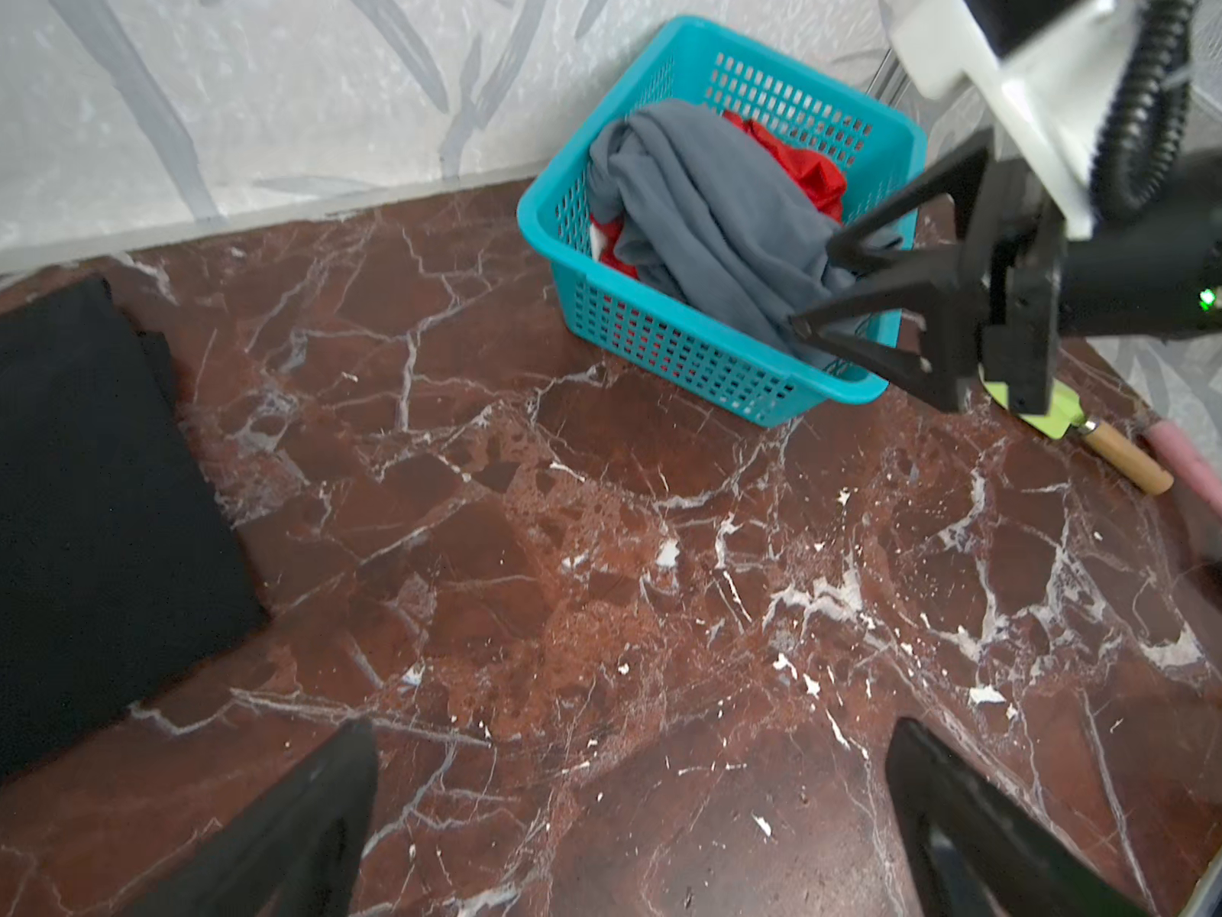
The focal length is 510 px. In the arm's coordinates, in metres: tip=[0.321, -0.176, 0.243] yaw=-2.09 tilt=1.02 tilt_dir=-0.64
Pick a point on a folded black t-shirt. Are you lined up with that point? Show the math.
Folded black t-shirt: pixel (44, 516)
Where the gripper would land if lowered straight down: (550, 777)
Offset right in the image ≈ -0.275 m
Offset up in the image ≈ 0.113 m
Image right, in the arm's axes = (cos(yaw), sin(yaw)) = (cos(-2.09), sin(-2.09)) = (-0.496, -0.868)
Image up, in the arm's axes = (-sin(yaw), cos(yaw)) = (0.868, -0.496)
Move = offset right · image right + offset up · image up = -0.275 · (-0.496, -0.868) + 0.113 · (0.868, -0.496) = (0.234, 0.183) m
New position = tip + move = (0.321, -0.176) + (0.234, 0.183) = (0.555, 0.007) m
Distance to move = √(0.234² + 0.183²) = 0.297 m
Lined up (within 0.02 m)? 0.297 ≥ 0.02, so no
